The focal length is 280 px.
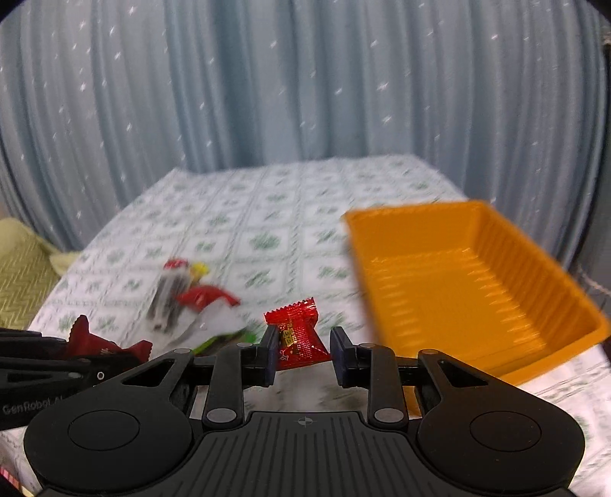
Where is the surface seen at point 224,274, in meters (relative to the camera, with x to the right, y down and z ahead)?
(-0.110, 0.013, 0.380)

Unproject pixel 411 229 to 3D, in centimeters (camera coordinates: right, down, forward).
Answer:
(13.9, -4.6, 35.4)

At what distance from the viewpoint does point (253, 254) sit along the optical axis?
41.2cm

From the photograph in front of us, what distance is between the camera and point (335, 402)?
21.5 cm

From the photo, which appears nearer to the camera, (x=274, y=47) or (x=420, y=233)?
(x=420, y=233)

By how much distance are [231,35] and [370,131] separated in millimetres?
531

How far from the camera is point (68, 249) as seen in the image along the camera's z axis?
1.01 metres

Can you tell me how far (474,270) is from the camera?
326mm

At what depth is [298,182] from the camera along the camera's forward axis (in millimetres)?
637

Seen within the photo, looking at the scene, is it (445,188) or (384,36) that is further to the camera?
(384,36)

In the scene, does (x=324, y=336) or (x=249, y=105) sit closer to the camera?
(x=324, y=336)

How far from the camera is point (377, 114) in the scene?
0.73 m

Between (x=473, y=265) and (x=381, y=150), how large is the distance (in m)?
0.58

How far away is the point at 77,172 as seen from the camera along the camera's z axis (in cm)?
84.7

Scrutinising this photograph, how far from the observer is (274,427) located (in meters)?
0.05

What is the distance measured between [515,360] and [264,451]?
0.27 meters

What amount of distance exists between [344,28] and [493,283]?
786 mm
